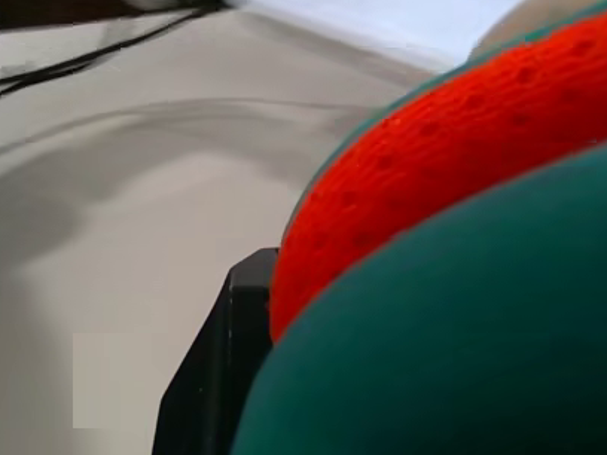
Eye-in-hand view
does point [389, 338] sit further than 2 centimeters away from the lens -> Yes
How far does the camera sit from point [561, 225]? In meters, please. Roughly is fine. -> 0.05 meters
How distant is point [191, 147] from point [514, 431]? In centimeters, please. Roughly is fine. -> 36 centimeters
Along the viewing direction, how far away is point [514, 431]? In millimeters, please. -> 55 millimeters
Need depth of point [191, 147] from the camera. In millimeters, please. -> 392 millimeters
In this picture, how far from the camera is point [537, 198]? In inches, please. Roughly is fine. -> 2 inches
